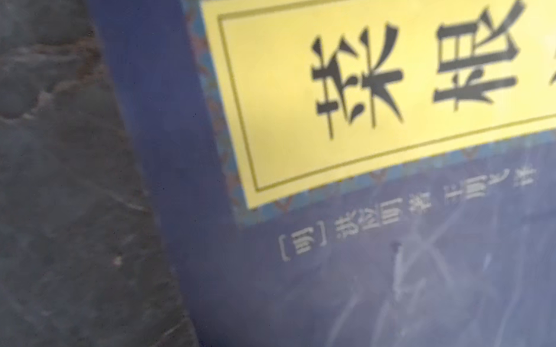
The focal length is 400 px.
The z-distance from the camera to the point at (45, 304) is 8.4cm.
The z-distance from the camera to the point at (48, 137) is 8.4cm.
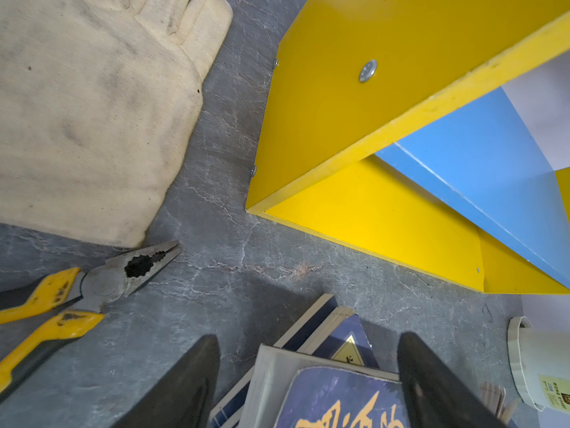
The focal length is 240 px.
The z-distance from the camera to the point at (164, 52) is 19.9cm.
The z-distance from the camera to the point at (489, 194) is 16.5cm.
